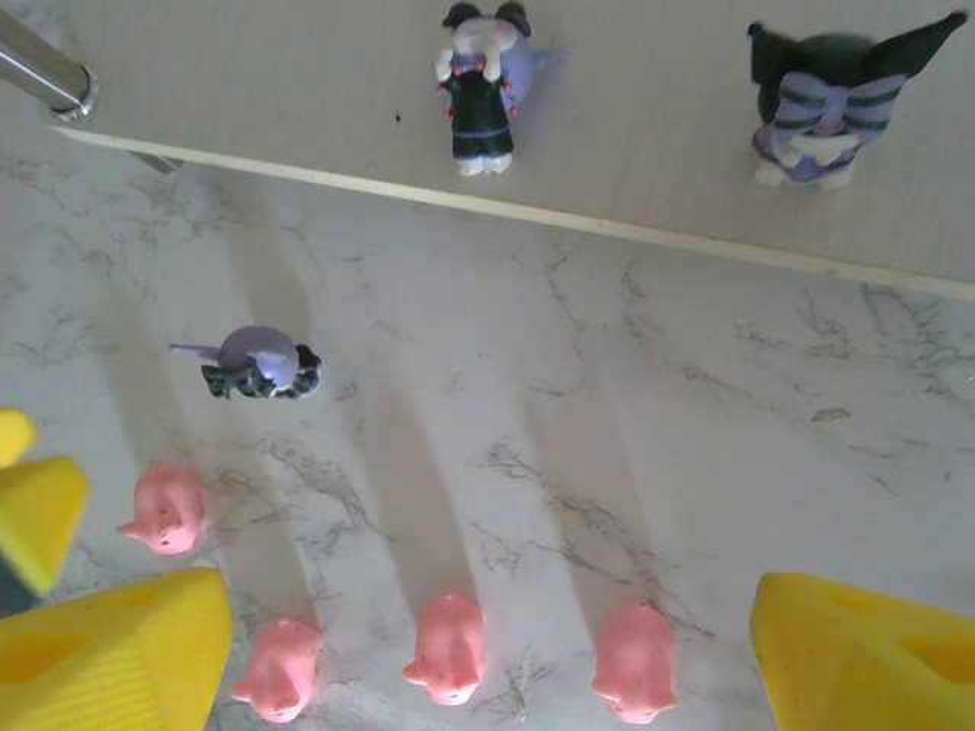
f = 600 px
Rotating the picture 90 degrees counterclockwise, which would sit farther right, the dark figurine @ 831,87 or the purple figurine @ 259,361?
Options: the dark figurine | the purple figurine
the purple figurine
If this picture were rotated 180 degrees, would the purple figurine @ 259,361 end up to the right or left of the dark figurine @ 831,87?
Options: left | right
right
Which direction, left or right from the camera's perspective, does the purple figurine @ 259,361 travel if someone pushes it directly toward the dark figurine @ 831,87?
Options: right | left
right
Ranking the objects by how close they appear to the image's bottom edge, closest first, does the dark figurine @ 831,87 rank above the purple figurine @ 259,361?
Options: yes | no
no
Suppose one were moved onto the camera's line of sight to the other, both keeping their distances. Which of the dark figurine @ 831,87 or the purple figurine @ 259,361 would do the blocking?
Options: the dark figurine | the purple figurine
the dark figurine
